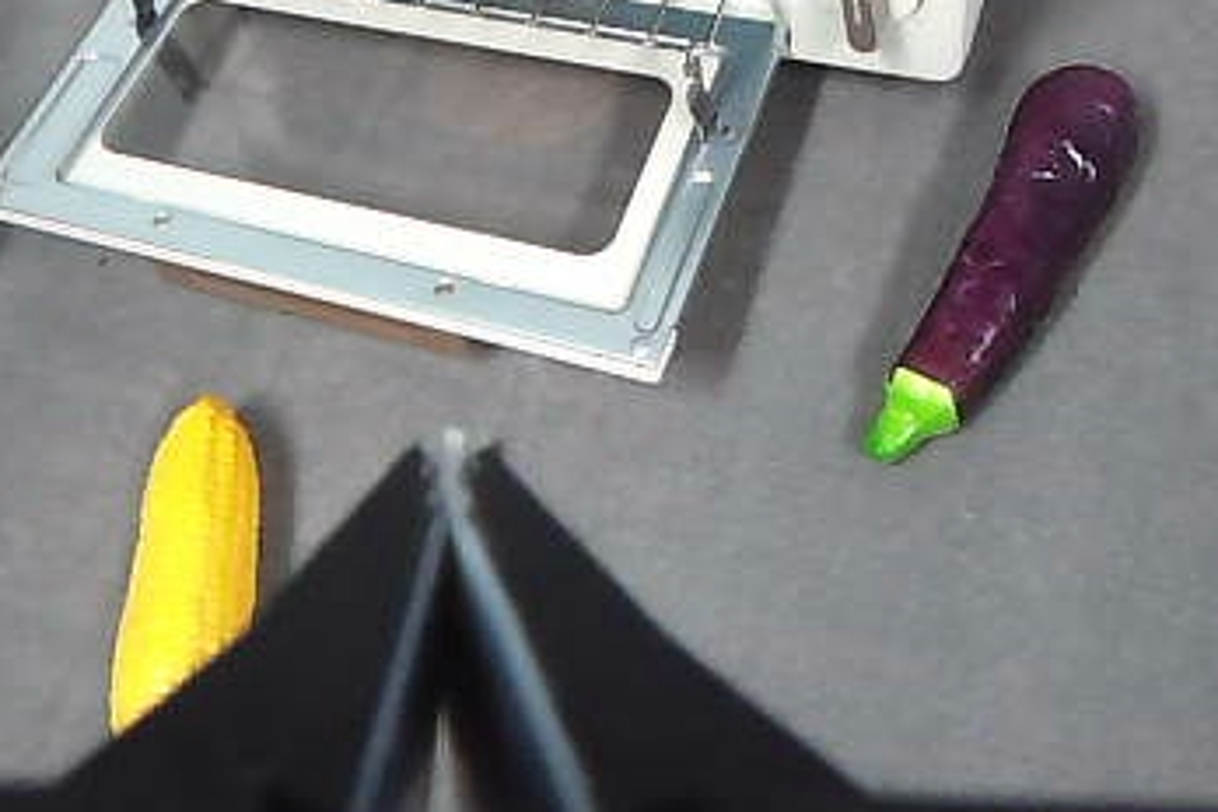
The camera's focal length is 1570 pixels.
Operator: What would you say the width of the eggplant is?
Robot: That'd be about 3.5 centimetres.
